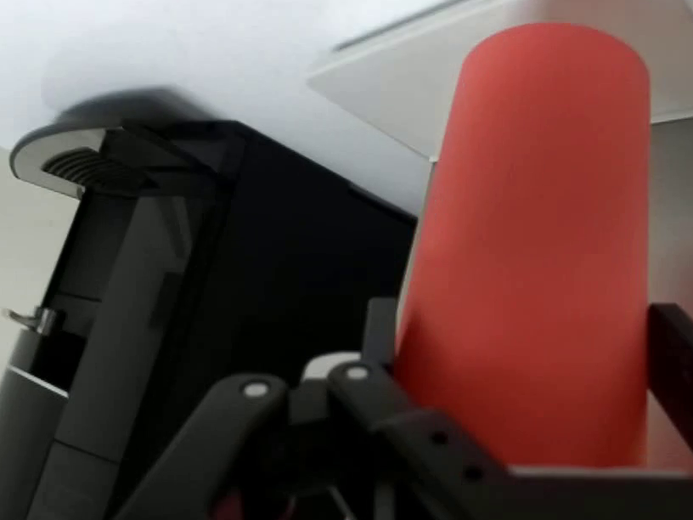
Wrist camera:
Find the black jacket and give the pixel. Can't see any black jacket.
Depth estimate for the cup at column 543, row 209, please. Roughly is fine. Spell it out. Fifteen centimetres.
Could you estimate how far point column 630, row 81 is from the camera? Roughly is fine. Spell it out. Seventeen centimetres.
